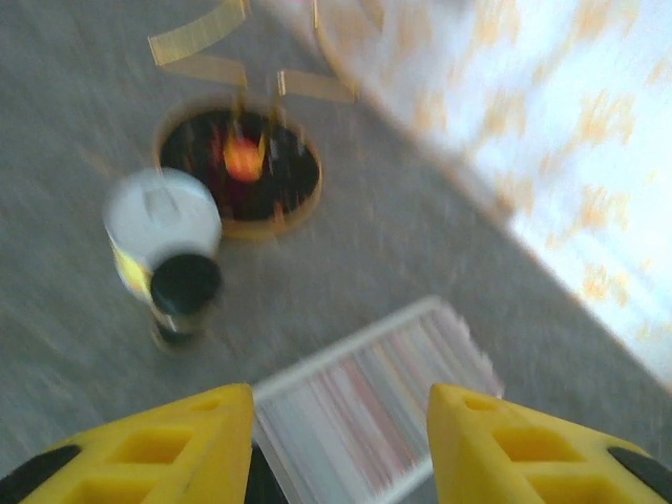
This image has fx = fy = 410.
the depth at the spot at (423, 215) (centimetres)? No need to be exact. Estimated at 46 centimetres.
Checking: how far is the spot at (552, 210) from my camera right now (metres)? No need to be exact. Looks like 0.46 metres.
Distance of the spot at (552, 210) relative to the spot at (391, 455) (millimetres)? Estimated: 329 millimetres.
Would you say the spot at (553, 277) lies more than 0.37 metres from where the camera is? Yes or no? yes
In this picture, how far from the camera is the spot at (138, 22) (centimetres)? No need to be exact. Estimated at 45 centimetres.
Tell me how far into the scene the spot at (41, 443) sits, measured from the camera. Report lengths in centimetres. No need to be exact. Somewhere near 26 centimetres.
